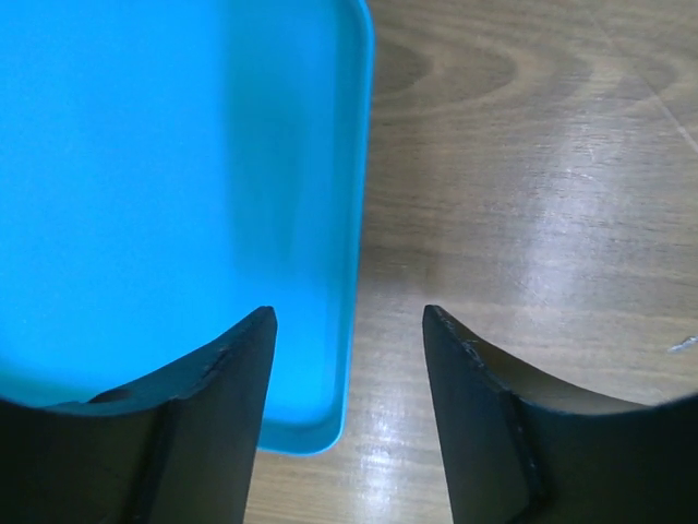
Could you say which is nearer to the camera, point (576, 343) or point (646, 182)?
point (646, 182)

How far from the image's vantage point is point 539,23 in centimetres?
12.6

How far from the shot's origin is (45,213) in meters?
0.174

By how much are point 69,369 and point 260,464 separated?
104 millimetres

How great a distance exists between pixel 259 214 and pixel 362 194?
0.040 metres

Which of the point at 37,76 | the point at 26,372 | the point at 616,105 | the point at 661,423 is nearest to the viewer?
the point at 661,423

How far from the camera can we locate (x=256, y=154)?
0.499 ft

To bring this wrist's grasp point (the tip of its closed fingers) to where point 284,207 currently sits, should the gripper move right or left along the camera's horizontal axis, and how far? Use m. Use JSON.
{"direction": "left", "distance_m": 0.023}

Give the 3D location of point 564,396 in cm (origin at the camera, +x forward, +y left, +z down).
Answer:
(7.3, -3.7, 2.4)

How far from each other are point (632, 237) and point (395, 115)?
92 millimetres

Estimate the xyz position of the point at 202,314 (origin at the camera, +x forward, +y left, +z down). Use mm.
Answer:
(183, 64, 23)

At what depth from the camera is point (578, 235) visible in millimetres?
148

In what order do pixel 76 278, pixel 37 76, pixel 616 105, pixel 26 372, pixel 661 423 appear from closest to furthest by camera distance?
pixel 661 423 → pixel 616 105 → pixel 37 76 → pixel 76 278 → pixel 26 372

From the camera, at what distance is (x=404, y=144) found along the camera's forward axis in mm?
145

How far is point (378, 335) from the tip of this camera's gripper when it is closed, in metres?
0.032

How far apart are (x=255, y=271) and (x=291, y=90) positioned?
0.229 feet

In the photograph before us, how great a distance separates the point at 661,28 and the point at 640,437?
0.130 metres

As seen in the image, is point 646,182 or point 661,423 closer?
point 661,423

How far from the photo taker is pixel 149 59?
0.144 meters

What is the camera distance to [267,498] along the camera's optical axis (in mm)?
224

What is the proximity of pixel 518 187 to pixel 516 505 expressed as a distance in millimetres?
103

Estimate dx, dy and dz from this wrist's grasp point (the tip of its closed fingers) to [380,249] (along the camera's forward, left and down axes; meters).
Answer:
(0.011, -0.013, -0.022)

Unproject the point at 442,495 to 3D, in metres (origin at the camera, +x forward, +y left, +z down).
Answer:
(0.206, -0.044, 0.114)

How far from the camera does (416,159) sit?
14.6 cm

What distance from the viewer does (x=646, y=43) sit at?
124 mm

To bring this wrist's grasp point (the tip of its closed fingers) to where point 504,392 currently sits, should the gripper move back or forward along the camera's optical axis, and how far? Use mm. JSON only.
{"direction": "back", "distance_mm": 72}

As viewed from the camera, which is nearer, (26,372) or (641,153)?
(641,153)
